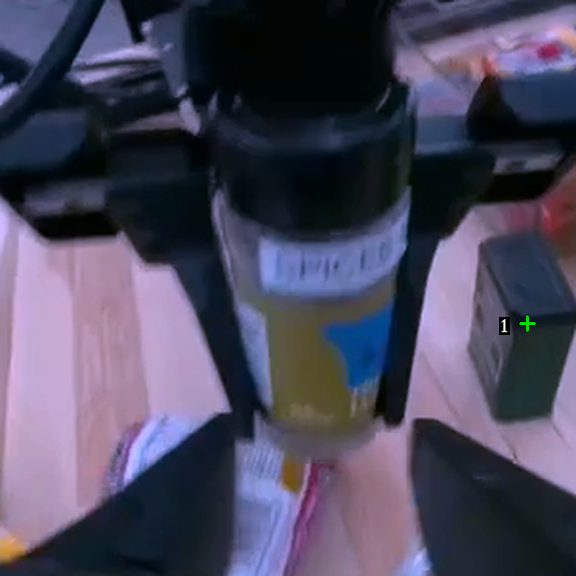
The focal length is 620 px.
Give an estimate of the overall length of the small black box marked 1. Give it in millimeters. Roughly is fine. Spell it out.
ninety-eight millimetres
